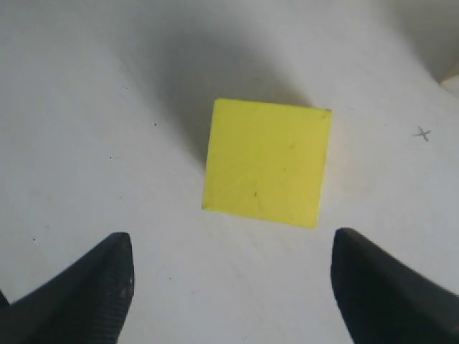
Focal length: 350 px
### Would the yellow cube remain out ahead of the end effector after it moves 31 mm forward? Yes or no?
Yes.

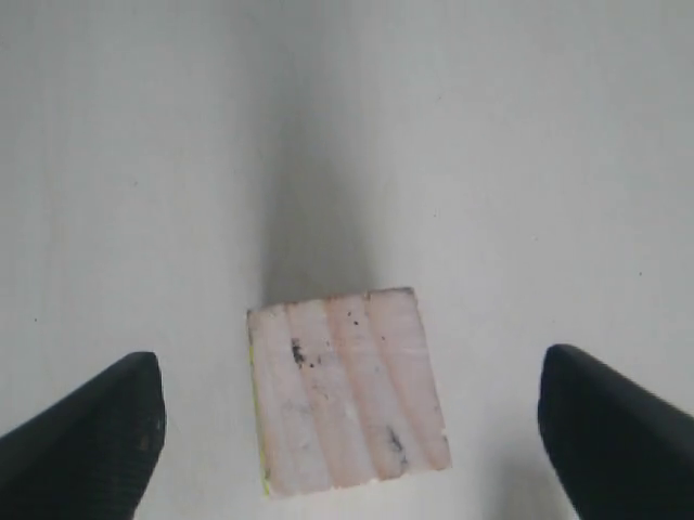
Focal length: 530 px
### Would the top cube at <348, 389> remain out ahead of the end effector after it moves 40 mm forward? Yes or no?
No.

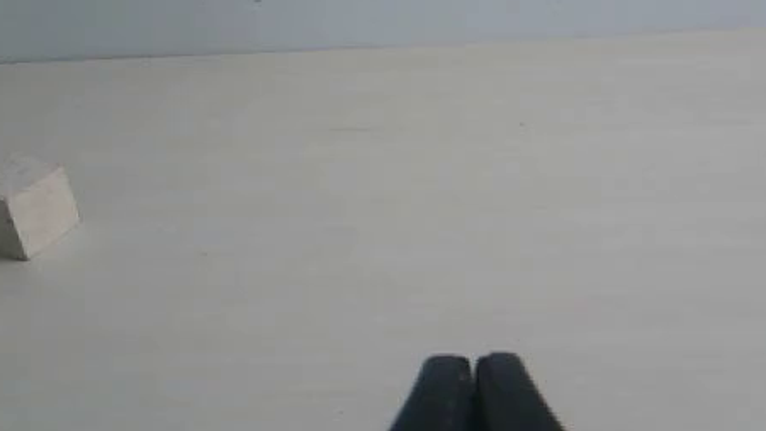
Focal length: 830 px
### Would the smallest cube remain out ahead of the end effector after it moves 500 mm forward? Yes or no?
No.

